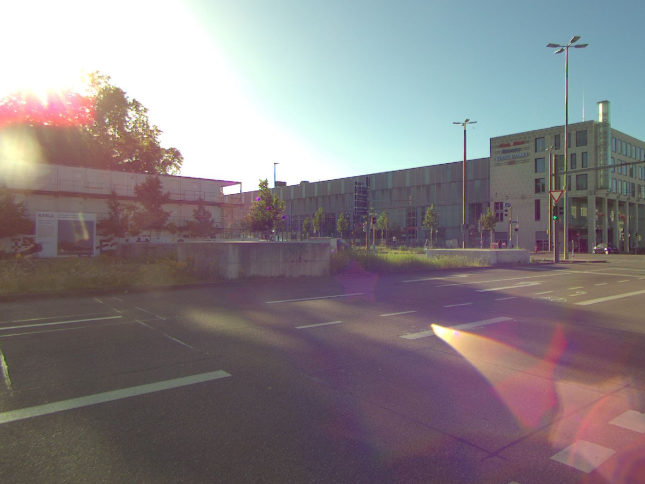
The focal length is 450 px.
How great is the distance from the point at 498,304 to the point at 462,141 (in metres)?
45.9

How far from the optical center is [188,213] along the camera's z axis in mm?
51269

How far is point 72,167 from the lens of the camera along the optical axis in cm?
4340

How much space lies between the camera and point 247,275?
44.1 feet

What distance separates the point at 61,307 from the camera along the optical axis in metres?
8.44

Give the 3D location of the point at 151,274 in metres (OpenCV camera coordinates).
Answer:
(-5.14, 0.93, 13.51)

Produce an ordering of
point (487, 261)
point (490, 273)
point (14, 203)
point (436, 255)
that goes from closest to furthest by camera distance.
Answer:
point (490, 273) < point (436, 255) < point (487, 261) < point (14, 203)

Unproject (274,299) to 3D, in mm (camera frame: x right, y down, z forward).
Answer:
(-1056, 1200, 9829)

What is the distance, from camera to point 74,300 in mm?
9212

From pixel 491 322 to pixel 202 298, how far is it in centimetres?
575

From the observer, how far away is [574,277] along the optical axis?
16245mm

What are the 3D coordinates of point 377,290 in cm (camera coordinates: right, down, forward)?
(137, 119, 1162)

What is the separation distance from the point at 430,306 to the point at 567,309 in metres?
2.80

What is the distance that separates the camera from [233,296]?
10.3 metres

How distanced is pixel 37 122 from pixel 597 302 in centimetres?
5752

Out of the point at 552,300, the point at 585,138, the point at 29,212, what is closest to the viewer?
the point at 552,300

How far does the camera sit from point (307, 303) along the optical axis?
9.51 metres

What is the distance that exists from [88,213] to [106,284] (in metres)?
36.4

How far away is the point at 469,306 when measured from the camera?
9.60 m

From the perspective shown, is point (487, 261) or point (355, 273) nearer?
point (355, 273)

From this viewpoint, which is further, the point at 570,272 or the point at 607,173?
the point at 607,173

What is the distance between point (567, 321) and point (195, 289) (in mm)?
7958

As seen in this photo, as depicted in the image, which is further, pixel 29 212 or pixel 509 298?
pixel 29 212
